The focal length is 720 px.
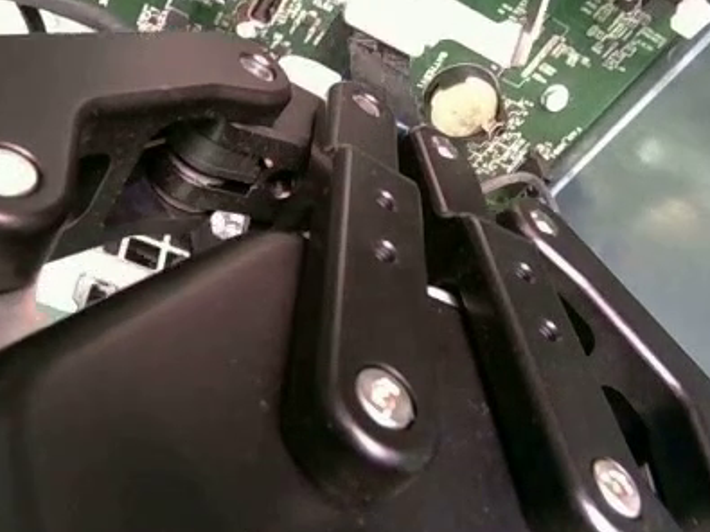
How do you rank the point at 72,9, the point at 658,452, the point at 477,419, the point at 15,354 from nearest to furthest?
the point at 15,354
the point at 477,419
the point at 658,452
the point at 72,9

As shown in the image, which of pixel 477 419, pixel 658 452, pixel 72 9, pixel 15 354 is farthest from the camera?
pixel 72 9

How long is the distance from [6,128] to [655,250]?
19.1 cm

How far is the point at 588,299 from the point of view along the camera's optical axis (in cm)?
12.0

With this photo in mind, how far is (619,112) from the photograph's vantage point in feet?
0.688

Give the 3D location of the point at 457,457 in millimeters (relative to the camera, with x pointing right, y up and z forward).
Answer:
(11, -21, 81)

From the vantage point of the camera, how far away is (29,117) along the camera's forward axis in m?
0.079

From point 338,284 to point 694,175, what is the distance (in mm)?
150

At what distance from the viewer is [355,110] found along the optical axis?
130 mm

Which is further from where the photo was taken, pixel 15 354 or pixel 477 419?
pixel 477 419

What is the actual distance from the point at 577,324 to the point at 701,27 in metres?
0.100

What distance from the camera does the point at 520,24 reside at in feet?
0.627

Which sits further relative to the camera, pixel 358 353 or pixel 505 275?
pixel 505 275

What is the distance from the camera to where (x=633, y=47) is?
0.654 feet

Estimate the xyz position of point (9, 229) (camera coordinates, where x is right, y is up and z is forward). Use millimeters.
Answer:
(-34, 4, 68)

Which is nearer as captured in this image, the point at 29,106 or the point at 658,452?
the point at 29,106

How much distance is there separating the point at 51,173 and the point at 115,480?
3.5 centimetres

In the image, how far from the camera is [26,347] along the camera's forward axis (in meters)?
0.063

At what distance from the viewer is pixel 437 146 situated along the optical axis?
13.8cm

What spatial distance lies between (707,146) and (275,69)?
12.3 centimetres

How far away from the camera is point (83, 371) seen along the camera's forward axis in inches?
2.49

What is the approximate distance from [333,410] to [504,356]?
33mm

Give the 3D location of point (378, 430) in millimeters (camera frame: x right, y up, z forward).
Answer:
(2, -15, 68)
